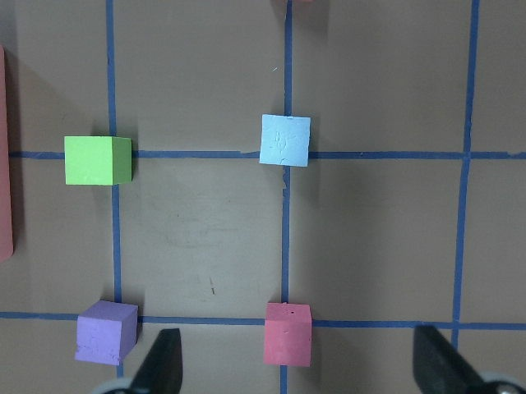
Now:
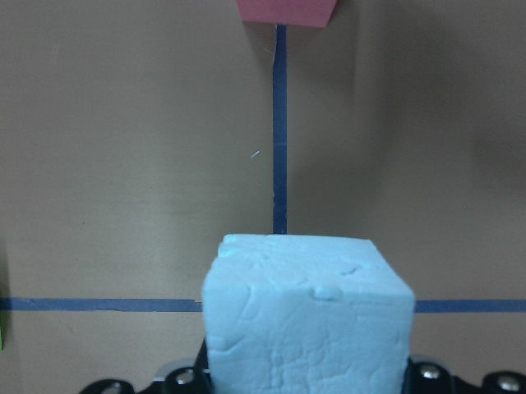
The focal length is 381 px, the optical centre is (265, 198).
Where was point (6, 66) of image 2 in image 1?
[143, 22]
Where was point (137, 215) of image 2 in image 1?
[210, 103]
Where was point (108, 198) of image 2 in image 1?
[194, 93]
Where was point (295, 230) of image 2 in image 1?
[296, 111]
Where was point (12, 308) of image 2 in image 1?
[138, 156]
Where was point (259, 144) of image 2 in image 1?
[277, 64]
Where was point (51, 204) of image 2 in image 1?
[163, 97]
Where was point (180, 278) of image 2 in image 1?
[232, 139]
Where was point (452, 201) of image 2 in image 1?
[382, 95]
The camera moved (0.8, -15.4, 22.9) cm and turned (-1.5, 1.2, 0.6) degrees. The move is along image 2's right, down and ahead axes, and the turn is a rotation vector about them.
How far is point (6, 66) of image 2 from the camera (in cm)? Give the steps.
Same point in image 1: (143, 22)
Lens distortion: small
Without the rotation = (143, 22) rotated by (1.5, -1.2, -0.6) degrees = (131, 10)
Disparity in x = 131 - 6 = 125 px
Pixels from centre = 131 - 265 = -134 px
Depth = (focal length * move right - pixels from centre * move ahead) / disparity = (381 * 0.8 - (-134) * 22.9) / 125 = (304.8 - (-3068.6)) / 125 = 3373.4 / 125 = 27.0 cm
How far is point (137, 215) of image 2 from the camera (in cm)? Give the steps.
Same point in image 1: (210, 103)
Lens distortion: small
Without the rotation = (210, 103) rotated by (1.5, -1.2, -0.6) degrees = (200, 93)
Disparity in y = 93 - 215 = -122 px
Pixels from centre = 93 - 198 = -105 px
Depth = (focal length * move down - pixels from centre * move ahead) / disparity = (381 * (-15.4) - (-105) * 22.9) / (-122) = (-5867.4 - (-2404.5)) / (-122) = -3462.9 / (-122) = 28.4 cm
